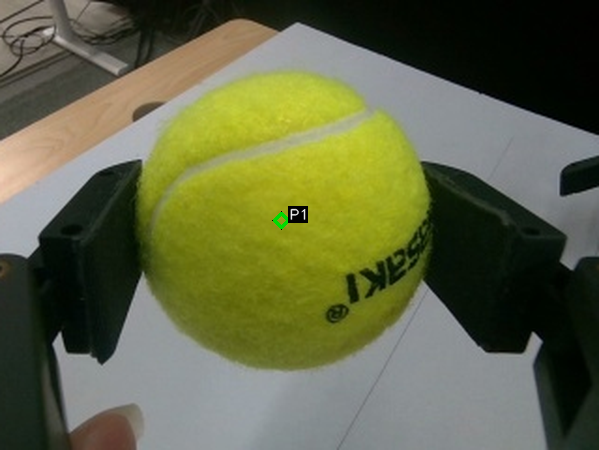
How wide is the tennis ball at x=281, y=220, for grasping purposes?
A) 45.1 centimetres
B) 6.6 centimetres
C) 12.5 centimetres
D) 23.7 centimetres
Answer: B)
